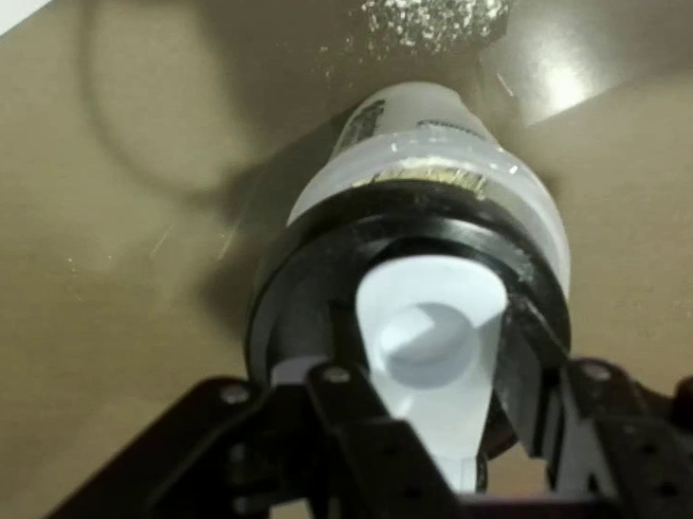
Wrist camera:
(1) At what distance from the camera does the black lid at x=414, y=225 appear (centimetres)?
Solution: 17.1 centimeters.
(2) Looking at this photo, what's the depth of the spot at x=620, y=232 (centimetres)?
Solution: 34.9 centimeters.
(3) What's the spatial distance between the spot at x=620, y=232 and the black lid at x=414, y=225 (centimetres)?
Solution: 21.3 centimeters.
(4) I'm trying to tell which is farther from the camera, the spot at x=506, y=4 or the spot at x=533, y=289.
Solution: The spot at x=506, y=4.
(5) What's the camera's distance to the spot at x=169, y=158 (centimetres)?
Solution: 34.7 centimeters.
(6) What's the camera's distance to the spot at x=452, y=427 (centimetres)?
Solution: 17.6 centimeters.
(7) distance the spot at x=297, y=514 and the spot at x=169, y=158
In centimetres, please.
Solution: 25.3 centimeters.
